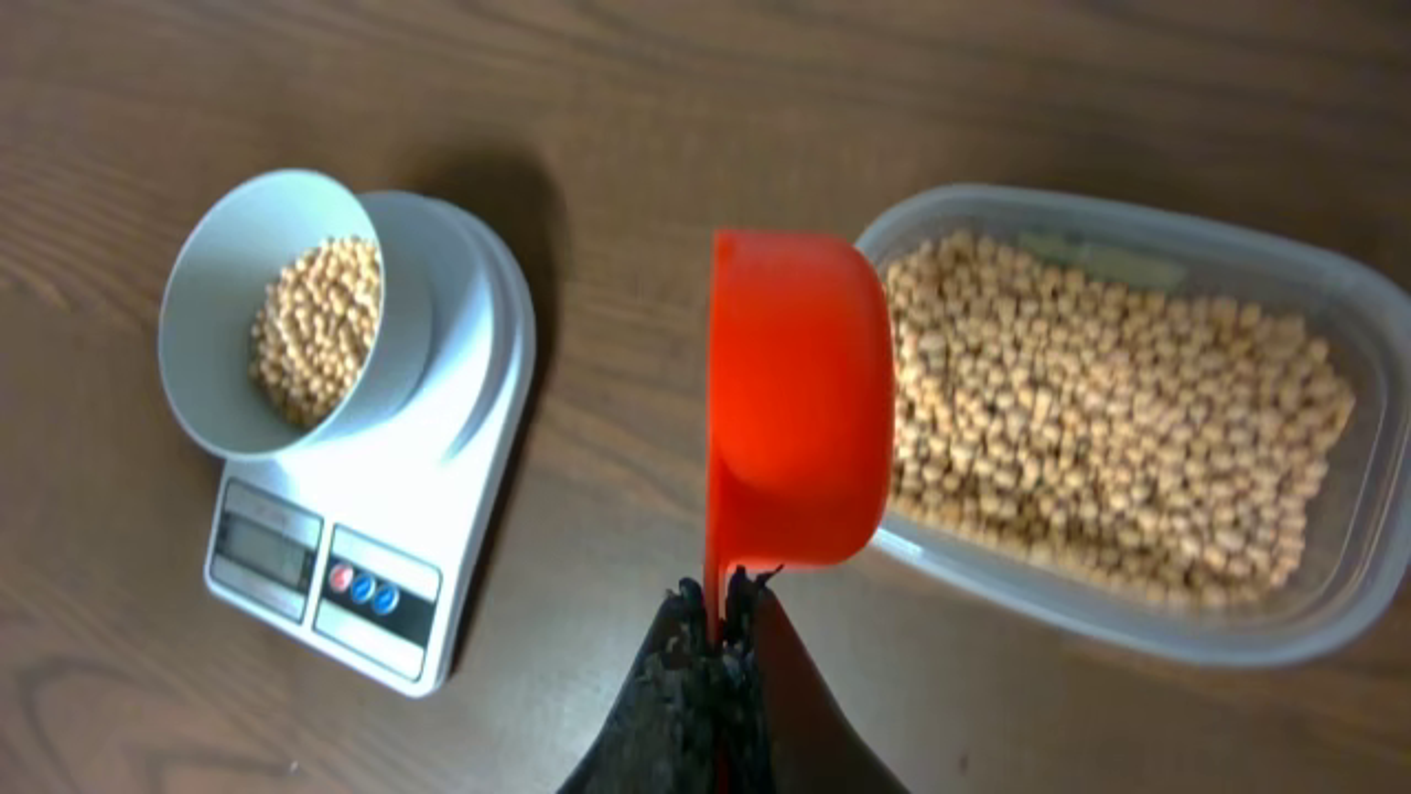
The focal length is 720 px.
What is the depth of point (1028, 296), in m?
0.230
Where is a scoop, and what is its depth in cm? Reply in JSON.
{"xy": [801, 329], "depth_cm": 9.7}
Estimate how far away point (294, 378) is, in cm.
31.9
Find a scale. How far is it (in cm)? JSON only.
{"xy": [349, 519], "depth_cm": 33.7}
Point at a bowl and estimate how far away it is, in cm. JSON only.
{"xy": [292, 208], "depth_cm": 30.9}
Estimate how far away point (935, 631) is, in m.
0.273
